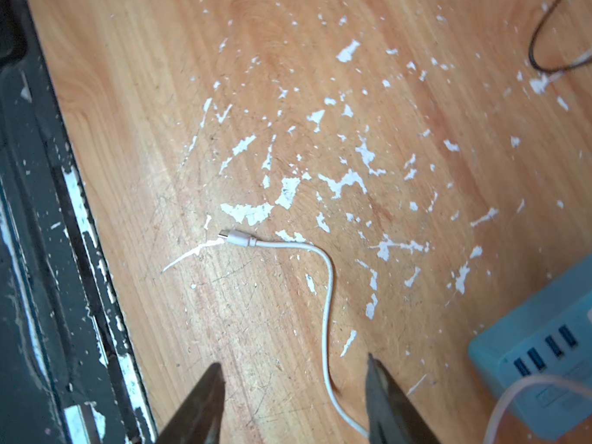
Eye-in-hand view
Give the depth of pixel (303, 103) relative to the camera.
22 cm.
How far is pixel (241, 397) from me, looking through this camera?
21 cm.
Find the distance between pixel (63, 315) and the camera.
22 cm.
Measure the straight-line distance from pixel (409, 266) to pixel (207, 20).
24 cm.
